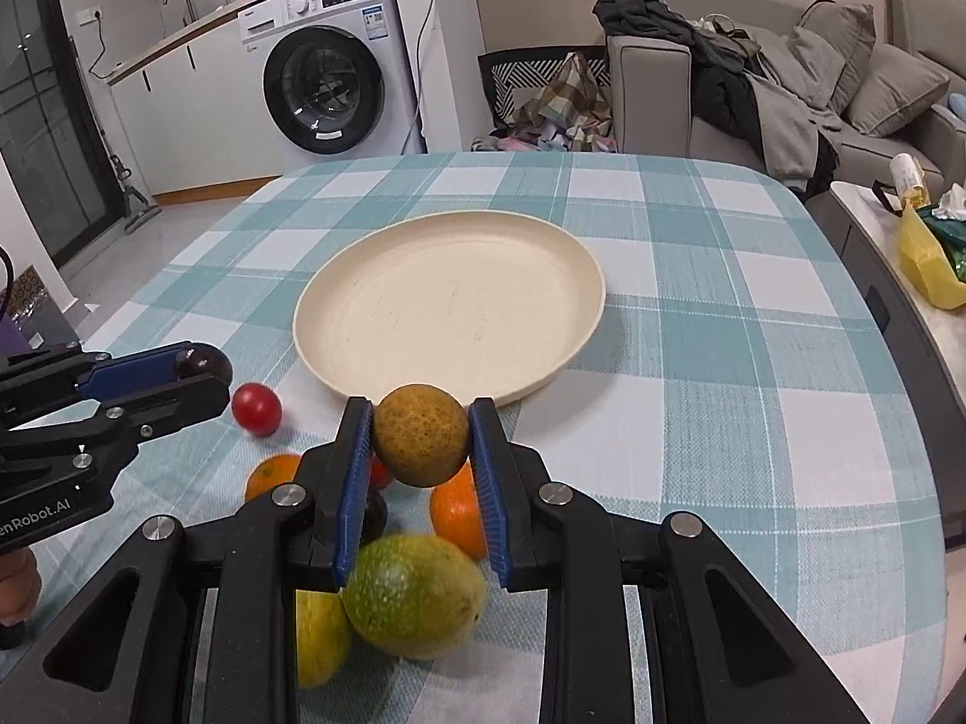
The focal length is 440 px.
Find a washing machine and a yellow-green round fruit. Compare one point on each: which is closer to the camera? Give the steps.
Washing machine: pixel (317, 60), depth ~ 144.3 cm
Yellow-green round fruit: pixel (420, 435), depth ~ 10.3 cm
Depths: 10.3 < 144.3
Closer to the camera: yellow-green round fruit
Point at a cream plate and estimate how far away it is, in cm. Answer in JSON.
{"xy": [475, 304], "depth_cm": 28.9}
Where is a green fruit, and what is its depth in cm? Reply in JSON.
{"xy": [416, 592], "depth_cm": 11.3}
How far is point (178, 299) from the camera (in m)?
0.39
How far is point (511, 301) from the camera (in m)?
0.28
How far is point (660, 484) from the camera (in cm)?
16.5
